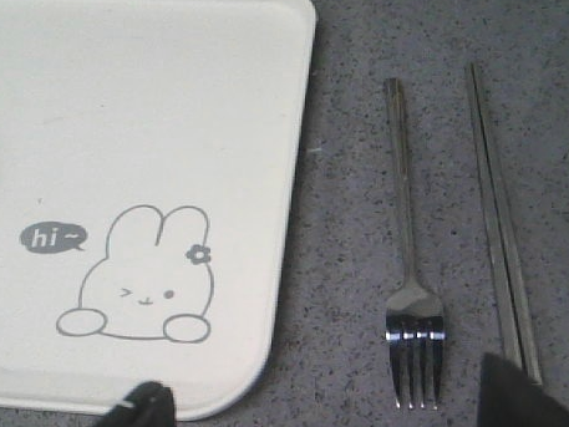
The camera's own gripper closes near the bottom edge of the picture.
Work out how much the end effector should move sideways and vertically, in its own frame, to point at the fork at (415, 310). right by 0.038 m and down by 0.047 m
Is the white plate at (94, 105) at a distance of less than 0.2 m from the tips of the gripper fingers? no
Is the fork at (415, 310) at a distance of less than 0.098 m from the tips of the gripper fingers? no
